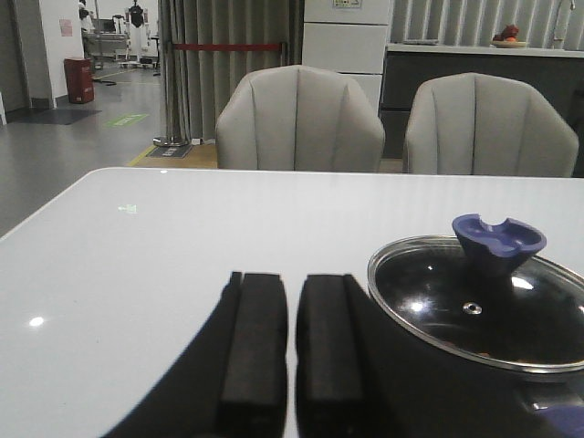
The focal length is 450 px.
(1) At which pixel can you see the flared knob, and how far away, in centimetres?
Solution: 498,245, 30.9cm
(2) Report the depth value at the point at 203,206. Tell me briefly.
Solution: 69.4cm.
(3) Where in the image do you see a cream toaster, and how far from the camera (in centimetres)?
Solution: I can't spot any cream toaster.
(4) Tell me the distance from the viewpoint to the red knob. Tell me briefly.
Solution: I'd need a view that shows the red knob, and this one doesn't.
